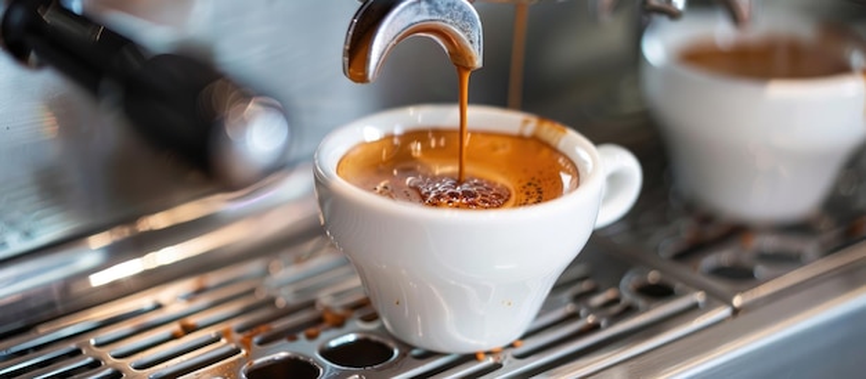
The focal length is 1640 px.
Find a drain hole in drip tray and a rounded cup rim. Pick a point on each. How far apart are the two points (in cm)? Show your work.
Drain hole in drip tray: at (358, 352), depth: about 40.8 cm
Rounded cup rim: at (429, 212), depth: about 36.4 cm
Difference in the image plane: about 3.9 cm
Depth difference = 40.8 - 36.4 = 4.4 cm
Total distance = sqrt(difference in the image plane^2 + depth difference^2) = sqrt(3.9^2 + 4.4^2) = 5.9 cm
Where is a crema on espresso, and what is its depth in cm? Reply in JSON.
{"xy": [440, 169], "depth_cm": 40.3}
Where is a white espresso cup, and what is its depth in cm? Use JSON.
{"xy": [466, 246], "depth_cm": 36.7}
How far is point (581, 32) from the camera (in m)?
0.517
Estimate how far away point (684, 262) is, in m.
0.448
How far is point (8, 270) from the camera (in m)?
0.422
